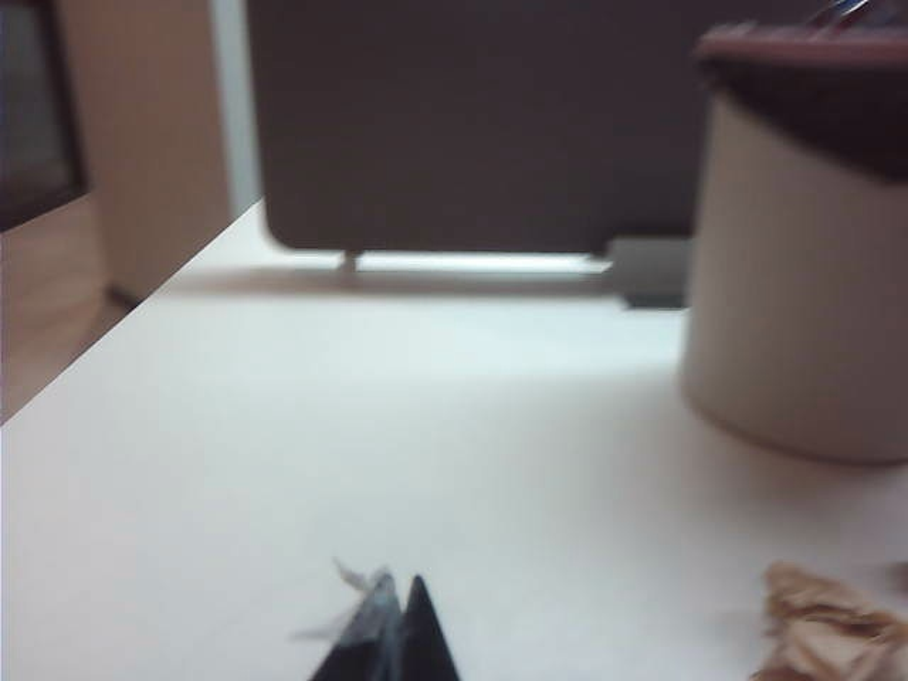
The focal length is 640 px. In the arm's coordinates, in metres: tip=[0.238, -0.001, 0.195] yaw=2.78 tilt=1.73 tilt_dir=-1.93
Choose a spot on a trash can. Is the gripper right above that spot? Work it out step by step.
Trash can: pixel (803, 283)
Spot straight below the gripper: below the picture
Error right in the picture ~ 0.219 m
Error up in the picture ~ 0.318 m
Picture right, in the arm's axes = (cos(yaw), sin(yaw)) = (cos(2.78), sin(2.78)) = (-0.935, 0.354)
Picture up, in the arm's axes = (-sin(yaw), cos(yaw)) = (-0.354, -0.935)
Move = error right * picture right + error up * picture up = 0.219 * (-0.935, 0.354) + 0.318 * (-0.354, -0.935) = (-0.317, -0.220) m
Target = tip + move = (0.238, -0.001) + (-0.317, -0.220) = (-0.079, -0.221) m
Distance to move = sqrt((-0.317)**2 + (-0.220)**2) = 0.386 m
Lined up (within 0.02 m)? 0.386 >= 0.02, so no
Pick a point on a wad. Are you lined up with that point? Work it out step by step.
Wad: pixel (830, 639)
Spot straight below the gripper: below the picture
Error right in the picture ~ 0.176 m
Error up in the picture ~ 0.150 m
Picture right, in the arm's axes = (cos(yaw), sin(yaw)) = (cos(2.78), sin(2.78)) = (-0.935, 0.354)
Picture up, in the arm's axes = (-sin(yaw), cos(yaw)) = (-0.354, -0.935)
Move = error right * picture right + error up * picture up = 0.176 * (-0.935, 0.354) + 0.150 * (-0.354, -0.935) = (-0.218, -0.078) m
Target = tip + move = (0.238, -0.001) + (-0.218, -0.078) = (0.020, -0.079) m
Distance to move = sqrt((-0.218)**2 + (-0.078)**2) = 0.232 m
Lined up (within 0.02 m)? 0.232 >= 0.02, so no
